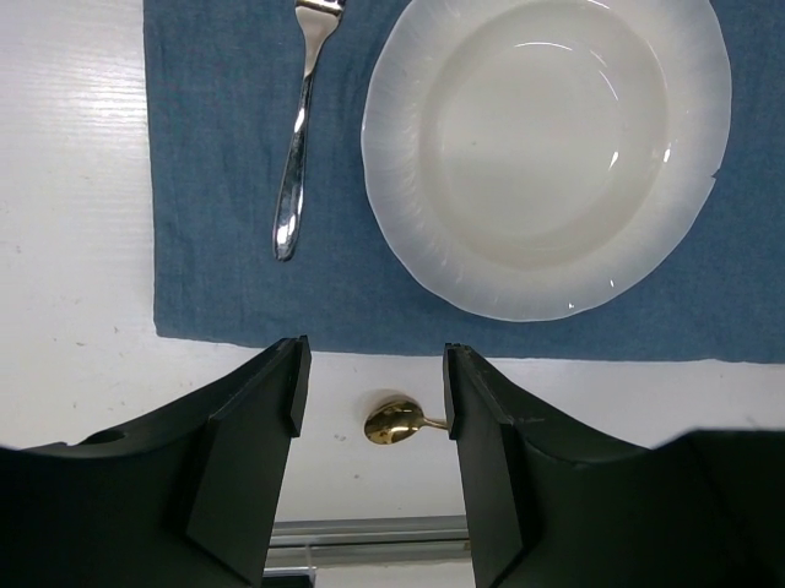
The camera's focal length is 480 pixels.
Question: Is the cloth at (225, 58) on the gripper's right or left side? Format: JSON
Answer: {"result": "left"}

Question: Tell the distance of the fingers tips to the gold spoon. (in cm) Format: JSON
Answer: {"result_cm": 21}

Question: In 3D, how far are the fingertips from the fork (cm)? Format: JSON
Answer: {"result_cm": 20}

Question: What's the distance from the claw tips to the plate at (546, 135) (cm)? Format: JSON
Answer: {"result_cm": 21}

